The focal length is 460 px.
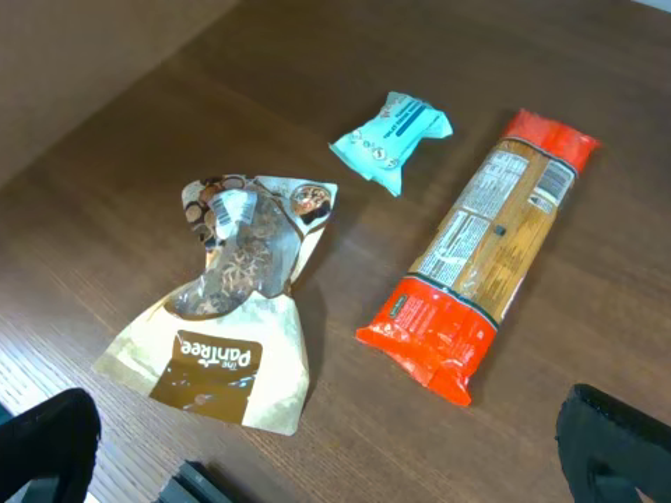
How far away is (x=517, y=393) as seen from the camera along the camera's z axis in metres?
0.352

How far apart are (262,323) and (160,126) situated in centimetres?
28.4

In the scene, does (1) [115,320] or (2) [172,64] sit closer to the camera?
(1) [115,320]

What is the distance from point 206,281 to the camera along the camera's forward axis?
1.212 ft

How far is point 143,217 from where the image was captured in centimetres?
44.8

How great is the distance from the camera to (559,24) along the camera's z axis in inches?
22.52

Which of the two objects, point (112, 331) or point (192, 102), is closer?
point (112, 331)

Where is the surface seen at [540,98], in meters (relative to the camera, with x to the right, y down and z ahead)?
(0.232, -0.173, 0.508)

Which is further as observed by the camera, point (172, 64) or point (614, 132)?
point (172, 64)

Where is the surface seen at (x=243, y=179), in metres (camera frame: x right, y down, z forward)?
(-0.081, -0.064, 0.404)

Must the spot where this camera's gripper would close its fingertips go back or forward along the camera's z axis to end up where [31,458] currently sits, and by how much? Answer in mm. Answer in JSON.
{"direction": "back", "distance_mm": 21}

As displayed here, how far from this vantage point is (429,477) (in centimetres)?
32.6

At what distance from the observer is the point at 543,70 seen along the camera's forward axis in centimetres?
53.1

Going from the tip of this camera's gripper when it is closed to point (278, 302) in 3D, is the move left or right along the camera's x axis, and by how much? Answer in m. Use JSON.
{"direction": "left", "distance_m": 0.046}

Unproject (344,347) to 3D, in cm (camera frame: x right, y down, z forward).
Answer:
(0.8, 7.9, 37.6)

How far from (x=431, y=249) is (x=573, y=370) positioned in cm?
14.9

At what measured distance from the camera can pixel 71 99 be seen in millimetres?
494

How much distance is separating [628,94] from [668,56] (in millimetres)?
92

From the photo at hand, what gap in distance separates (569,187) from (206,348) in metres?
0.351

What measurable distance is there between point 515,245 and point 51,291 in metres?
0.414

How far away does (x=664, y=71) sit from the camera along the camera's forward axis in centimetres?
52.2

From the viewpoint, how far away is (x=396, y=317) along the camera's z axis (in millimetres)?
356

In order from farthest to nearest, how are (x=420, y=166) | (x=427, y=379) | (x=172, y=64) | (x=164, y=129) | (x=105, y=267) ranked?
(x=172, y=64)
(x=164, y=129)
(x=420, y=166)
(x=105, y=267)
(x=427, y=379)

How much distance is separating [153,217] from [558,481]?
1.356 ft

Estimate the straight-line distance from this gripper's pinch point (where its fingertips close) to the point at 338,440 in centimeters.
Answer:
26.8

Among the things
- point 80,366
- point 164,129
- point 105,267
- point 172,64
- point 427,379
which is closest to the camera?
point 427,379

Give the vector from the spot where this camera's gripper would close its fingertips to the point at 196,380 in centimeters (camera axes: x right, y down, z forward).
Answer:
(-10.4, 6.2, 24.3)
